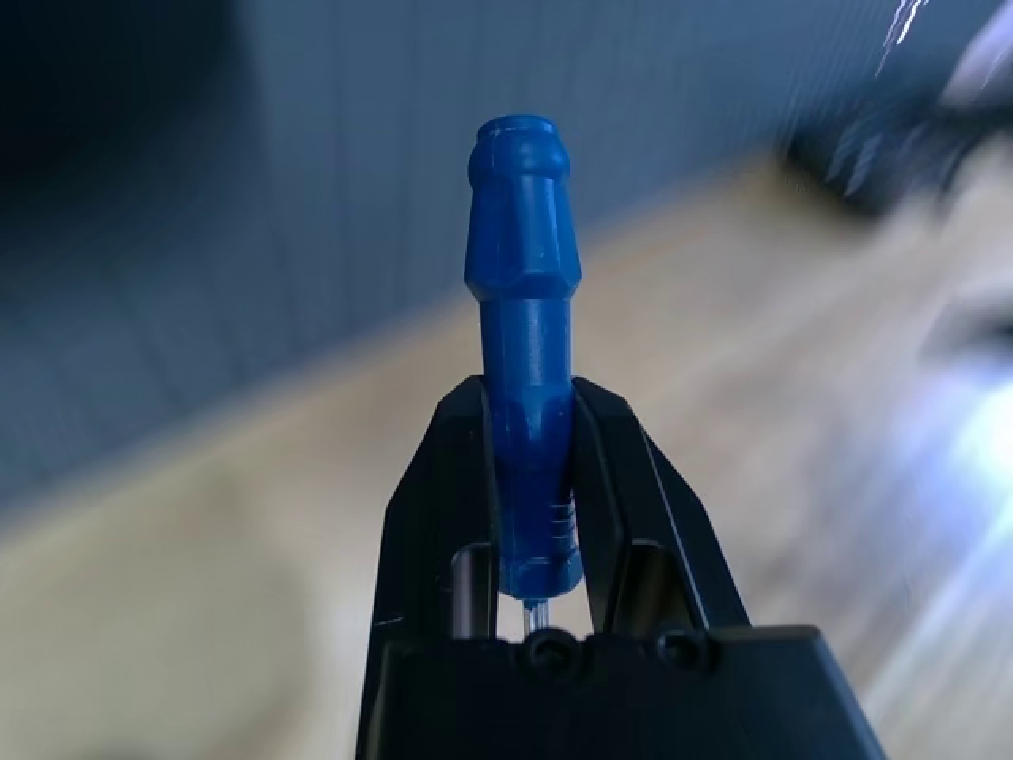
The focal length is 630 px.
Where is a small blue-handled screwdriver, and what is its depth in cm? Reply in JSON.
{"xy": [523, 317], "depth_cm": 11.1}
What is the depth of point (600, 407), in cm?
11.3
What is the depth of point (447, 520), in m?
0.088
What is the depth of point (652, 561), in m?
0.085
